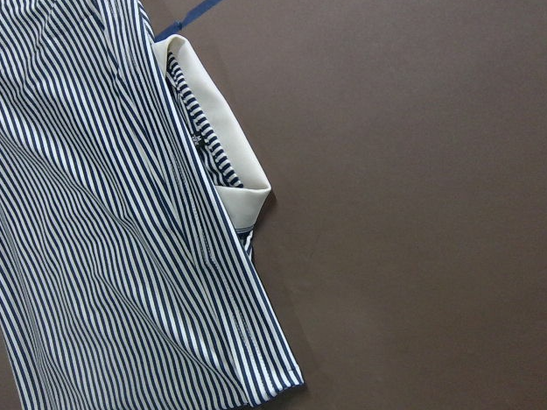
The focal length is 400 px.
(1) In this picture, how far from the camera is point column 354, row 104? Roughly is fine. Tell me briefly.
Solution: Looks like 31 centimeters.
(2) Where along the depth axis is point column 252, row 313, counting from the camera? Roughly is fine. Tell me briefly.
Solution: Approximately 32 centimeters.
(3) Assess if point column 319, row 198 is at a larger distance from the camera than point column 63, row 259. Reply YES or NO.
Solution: NO
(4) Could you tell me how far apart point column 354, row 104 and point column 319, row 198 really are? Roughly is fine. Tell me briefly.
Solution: 8 centimeters
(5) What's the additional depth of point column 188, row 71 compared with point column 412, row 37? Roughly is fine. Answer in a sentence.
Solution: I'd say 5 centimeters.
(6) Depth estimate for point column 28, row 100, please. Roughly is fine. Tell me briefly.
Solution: About 41 centimeters from the camera.
